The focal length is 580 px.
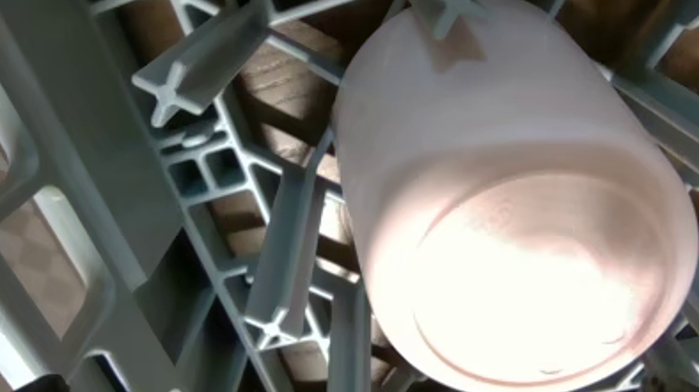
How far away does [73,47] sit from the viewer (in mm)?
160

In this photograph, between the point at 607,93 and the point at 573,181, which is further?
the point at 607,93

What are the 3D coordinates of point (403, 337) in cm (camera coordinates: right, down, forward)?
(0.9, 2.5, 9.9)

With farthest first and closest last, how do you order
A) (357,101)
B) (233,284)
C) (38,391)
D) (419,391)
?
(419,391), (233,284), (357,101), (38,391)

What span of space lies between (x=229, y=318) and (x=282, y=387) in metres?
0.05

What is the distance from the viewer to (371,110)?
0.12m

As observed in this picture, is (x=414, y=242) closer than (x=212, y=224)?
Yes

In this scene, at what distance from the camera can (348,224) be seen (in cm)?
21.5

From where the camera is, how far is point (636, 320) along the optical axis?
0.09 meters

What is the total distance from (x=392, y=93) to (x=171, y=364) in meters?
0.11

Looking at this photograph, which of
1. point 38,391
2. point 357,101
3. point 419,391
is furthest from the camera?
point 419,391

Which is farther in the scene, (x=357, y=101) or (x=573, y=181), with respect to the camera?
(x=357, y=101)

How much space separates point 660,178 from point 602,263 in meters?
0.02

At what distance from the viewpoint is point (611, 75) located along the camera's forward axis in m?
0.17

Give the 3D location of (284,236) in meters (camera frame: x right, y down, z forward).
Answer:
(-0.017, 0.011, 0.152)

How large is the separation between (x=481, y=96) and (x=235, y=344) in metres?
0.16

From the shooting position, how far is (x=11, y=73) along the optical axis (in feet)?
0.44

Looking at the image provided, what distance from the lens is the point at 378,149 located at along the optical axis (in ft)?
0.36

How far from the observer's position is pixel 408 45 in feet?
0.43

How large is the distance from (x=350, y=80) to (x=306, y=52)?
29mm

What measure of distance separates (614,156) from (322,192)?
0.349 feet

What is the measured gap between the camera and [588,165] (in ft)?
0.29

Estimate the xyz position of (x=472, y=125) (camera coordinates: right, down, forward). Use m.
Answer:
(0.020, -0.012, 0.096)
